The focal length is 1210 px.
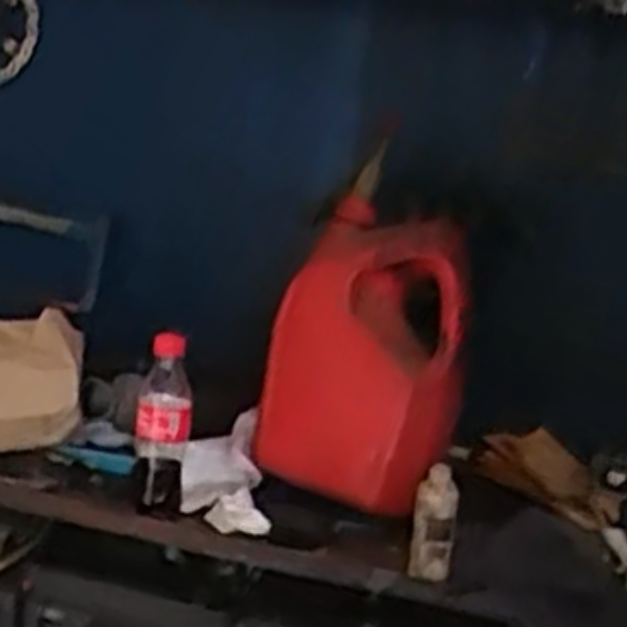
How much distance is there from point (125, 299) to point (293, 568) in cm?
47.6

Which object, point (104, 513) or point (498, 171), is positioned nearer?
point (104, 513)

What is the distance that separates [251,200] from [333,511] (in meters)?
0.371

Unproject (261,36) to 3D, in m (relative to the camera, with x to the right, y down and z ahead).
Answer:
(-0.056, -0.298, 1.327)

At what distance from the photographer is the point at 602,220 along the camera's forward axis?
1390 mm

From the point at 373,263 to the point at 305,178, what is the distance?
140 millimetres

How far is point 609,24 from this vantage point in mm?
1185

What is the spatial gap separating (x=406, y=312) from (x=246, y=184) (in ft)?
0.808

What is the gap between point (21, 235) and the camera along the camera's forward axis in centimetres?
156.7

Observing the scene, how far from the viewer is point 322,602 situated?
1149 millimetres

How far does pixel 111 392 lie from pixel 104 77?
1.264 feet

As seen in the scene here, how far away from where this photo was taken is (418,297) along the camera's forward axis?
1.260 m

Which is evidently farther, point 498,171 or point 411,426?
point 498,171

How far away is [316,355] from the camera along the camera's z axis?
1286 millimetres

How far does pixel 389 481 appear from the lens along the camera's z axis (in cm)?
120.7

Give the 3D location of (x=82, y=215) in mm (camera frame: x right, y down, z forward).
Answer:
(-287, -121, 1508)

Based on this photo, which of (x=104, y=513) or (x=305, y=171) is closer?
(x=104, y=513)

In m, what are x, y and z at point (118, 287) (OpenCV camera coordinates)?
(-0.241, -0.032, 1.498)

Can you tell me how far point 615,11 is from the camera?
3.690 feet

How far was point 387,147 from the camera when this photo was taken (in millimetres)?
1406

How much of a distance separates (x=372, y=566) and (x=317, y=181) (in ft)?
1.406
